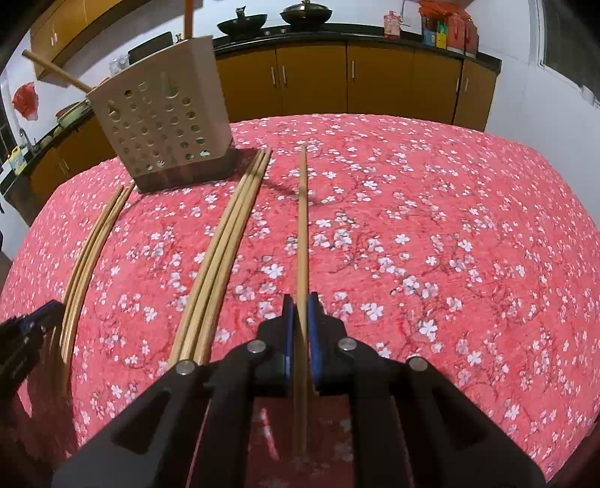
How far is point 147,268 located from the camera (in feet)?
0.506

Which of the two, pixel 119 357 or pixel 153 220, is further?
pixel 153 220

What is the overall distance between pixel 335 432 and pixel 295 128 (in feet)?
1.035

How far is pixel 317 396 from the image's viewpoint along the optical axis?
9.8cm

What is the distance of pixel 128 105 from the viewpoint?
13.8 centimetres

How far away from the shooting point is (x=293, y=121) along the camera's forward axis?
0.964ft

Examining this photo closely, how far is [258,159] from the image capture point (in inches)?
9.03

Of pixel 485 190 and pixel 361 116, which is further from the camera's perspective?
pixel 361 116

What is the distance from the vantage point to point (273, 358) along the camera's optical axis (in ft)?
0.227

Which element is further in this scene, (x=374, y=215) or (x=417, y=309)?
(x=374, y=215)

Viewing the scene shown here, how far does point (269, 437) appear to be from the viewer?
0.278 ft

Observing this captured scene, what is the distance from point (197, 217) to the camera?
18.4 centimetres

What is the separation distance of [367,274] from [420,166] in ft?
0.503

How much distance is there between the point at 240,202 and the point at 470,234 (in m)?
0.195

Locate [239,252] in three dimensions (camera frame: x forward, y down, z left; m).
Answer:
(0.158, 0.005, 0.042)

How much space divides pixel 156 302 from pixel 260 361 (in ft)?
0.365

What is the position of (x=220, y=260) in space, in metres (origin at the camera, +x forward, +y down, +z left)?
(0.152, 0.011, 0.054)
